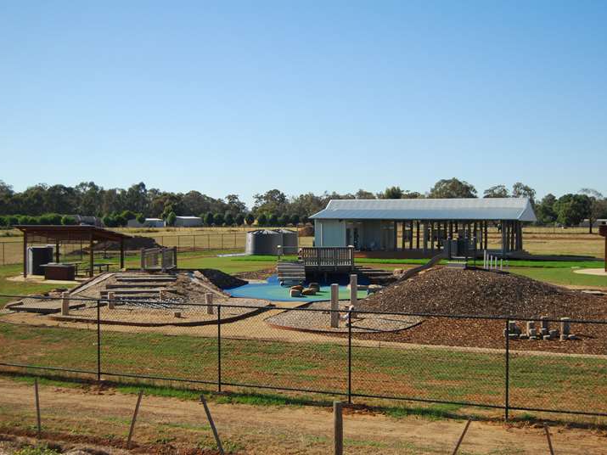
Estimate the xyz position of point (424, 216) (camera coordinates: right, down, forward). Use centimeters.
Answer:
(953, -83, 5150)

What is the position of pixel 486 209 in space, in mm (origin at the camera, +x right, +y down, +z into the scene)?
(14748, -1472, 52961)

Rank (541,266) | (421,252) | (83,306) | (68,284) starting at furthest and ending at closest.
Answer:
(421,252), (541,266), (68,284), (83,306)

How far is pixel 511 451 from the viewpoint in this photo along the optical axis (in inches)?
369

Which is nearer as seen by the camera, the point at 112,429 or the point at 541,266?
the point at 112,429

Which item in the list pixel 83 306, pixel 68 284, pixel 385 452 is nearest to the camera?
pixel 385 452

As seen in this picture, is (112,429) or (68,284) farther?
(68,284)

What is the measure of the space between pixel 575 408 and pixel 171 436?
6850 millimetres

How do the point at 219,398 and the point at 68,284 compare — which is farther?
the point at 68,284

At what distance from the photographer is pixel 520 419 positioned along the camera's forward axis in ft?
35.5

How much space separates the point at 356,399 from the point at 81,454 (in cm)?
506

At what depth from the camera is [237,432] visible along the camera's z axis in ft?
33.5

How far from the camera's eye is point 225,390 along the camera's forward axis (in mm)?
12795

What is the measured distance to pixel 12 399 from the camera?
39.9ft

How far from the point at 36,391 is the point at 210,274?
22.8 metres

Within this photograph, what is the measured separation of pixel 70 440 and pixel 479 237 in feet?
152

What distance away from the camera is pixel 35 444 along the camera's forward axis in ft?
31.4

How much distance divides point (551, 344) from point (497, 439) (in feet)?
25.4

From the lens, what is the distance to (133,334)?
734 inches

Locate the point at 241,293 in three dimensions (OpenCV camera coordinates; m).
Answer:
(-2.93, 3.11, 31.14)

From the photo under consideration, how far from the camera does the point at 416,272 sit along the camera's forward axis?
31024mm

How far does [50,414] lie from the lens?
11.1 m

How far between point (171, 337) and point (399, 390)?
786cm
